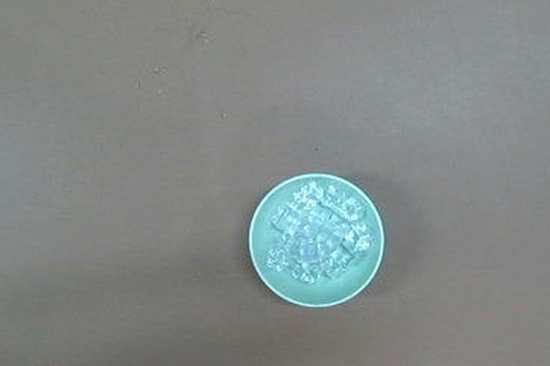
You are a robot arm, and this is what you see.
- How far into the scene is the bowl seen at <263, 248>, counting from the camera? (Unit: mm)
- approx. 604 mm
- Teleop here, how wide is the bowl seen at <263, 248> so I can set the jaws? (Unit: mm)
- approx. 137 mm
